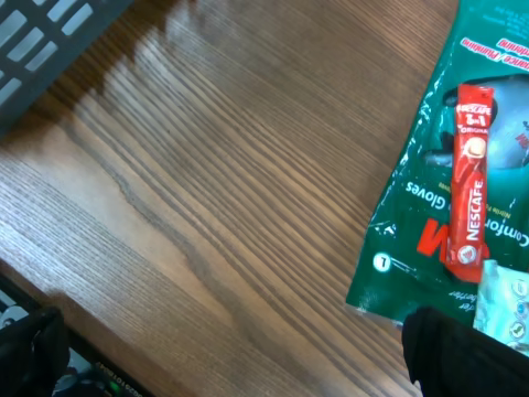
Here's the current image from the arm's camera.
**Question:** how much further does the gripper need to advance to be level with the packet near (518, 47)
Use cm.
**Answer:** 24.2 centimeters from the fingertips.

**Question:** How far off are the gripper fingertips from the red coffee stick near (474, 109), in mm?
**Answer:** About 284 millimeters.

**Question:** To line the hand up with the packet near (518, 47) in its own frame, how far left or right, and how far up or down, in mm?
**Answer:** You'd move 225 millimeters to the right and 56 millimeters up.

